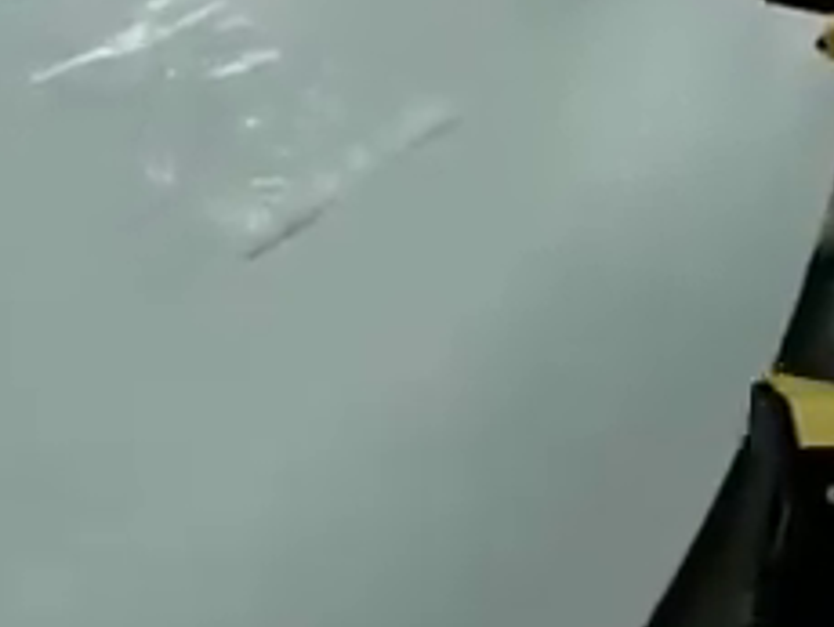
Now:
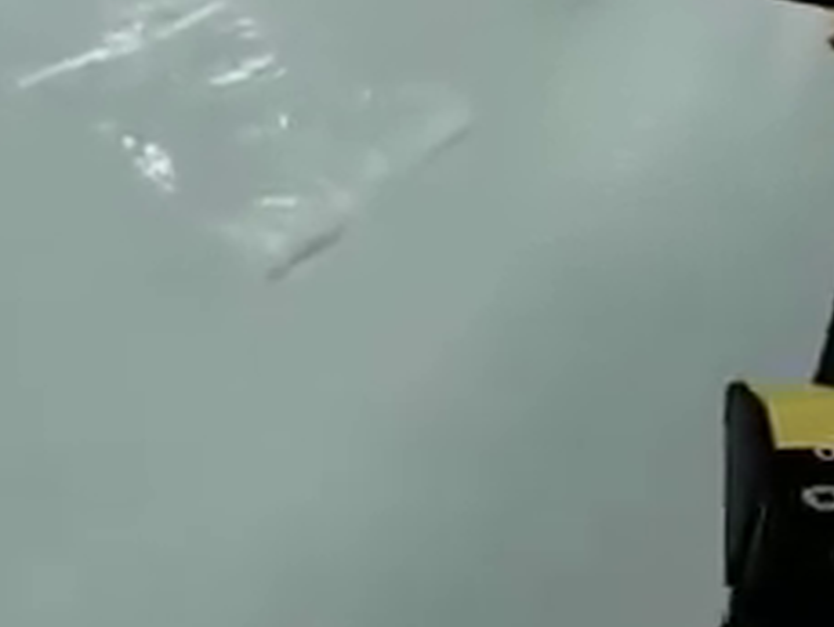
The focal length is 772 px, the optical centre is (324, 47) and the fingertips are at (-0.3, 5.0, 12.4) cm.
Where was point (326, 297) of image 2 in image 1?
[315, 293]
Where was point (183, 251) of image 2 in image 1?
[174, 249]
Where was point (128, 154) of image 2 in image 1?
[126, 154]
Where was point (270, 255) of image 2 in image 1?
[254, 242]
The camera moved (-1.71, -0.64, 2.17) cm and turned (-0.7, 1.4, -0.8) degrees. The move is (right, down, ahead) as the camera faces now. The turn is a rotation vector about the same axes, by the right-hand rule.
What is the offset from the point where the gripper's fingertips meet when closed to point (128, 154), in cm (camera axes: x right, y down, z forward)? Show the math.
Same point in image 1: (126, 154)
Lens distortion: small
Corrected for the turn = (126, 154) rotated by (0.7, -1.4, 0.8) degrees = (105, 142)
Disparity in x = 105 - 128 = -23 px
Pixels from centre = 105 - 324 = -219 px
Depth = (focal length * move right - pixels from centre * move ahead) / disparity = (772 * (-1.71) - (-219) * 2.17) / (-23) = (-1320.12 - (-475.23)) / (-23) = -844.89 / (-23) = 36.7 cm
Right of the camera ~ -9.6 cm
Down from the camera ~ 5.2 cm
Offset = (right, down, depth) - fingertips = (-9.6, 5.2, 36.7) - (-0.3, 5.0, 12.4) = (-9.3, 0.2, 24.3) cm
Between the fingers? no
